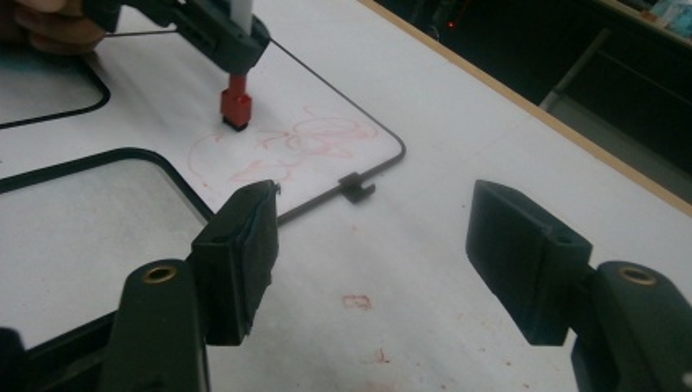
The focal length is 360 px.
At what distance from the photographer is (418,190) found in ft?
0.817

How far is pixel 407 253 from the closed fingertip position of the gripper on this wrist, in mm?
100

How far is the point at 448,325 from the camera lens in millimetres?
179

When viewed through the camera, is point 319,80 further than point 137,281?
Yes

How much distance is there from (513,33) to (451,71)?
150.9 centimetres

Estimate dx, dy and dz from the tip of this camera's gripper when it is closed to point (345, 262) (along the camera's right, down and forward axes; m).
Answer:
(-0.009, 0.028, 0.075)

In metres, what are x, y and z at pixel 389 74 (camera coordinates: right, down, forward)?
(0.046, -0.126, 0.368)

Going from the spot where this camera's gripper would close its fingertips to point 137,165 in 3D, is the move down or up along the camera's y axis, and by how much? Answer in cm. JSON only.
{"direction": "up", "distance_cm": 2.2}

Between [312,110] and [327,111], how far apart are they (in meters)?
0.012

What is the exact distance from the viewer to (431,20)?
189.0 centimetres

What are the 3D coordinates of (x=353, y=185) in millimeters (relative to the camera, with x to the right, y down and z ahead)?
(5, -6, 225)

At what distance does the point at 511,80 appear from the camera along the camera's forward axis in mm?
1685

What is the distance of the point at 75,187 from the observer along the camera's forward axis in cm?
16.8

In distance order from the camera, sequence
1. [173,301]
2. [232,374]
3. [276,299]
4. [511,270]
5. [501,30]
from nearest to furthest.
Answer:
1. [173,301]
2. [511,270]
3. [232,374]
4. [276,299]
5. [501,30]

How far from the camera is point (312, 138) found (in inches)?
9.73

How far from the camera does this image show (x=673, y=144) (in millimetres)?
1310

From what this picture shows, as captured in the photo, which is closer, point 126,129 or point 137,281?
point 137,281

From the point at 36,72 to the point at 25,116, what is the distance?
4.5cm

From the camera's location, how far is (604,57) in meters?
1.369

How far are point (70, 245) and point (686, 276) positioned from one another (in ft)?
1.333

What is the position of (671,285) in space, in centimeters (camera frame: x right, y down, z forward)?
(5.8, 1.6, 6.3)

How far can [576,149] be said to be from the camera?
378mm

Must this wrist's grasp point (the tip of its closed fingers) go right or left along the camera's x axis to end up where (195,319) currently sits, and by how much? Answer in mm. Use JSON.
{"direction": "left", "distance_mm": 33}

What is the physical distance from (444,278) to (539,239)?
132mm

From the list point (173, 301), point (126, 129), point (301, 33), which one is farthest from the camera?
point (301, 33)

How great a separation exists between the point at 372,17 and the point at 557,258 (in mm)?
483

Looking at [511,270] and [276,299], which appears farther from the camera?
[276,299]
